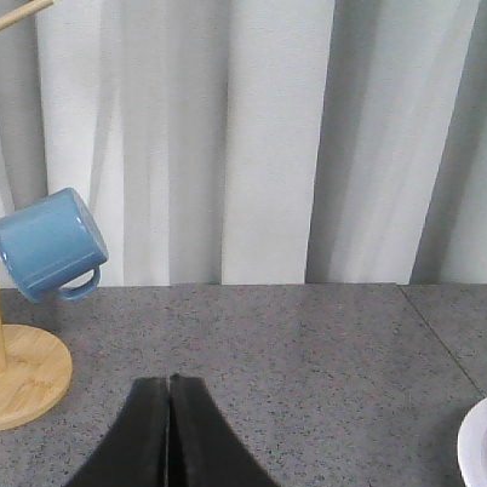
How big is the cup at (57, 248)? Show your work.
Physical size ≈ 7.4 cm
Edge pixels: (8, 269), (99, 232)
Size in pixels = √((99 - 8)² + (269 - 232)²) = 98 px
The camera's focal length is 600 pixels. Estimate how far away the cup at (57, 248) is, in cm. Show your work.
Depth = focal length × physical size / size in pixels = 600 × 7.4 / 98 = 45.3 cm
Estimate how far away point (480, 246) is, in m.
0.677
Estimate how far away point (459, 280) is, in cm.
70.4
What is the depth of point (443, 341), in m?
0.590
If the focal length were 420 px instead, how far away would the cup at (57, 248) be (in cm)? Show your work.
Depth = focal length × physical size / size in pixels = 420 × 7.4 / 98 = 31.7 cm
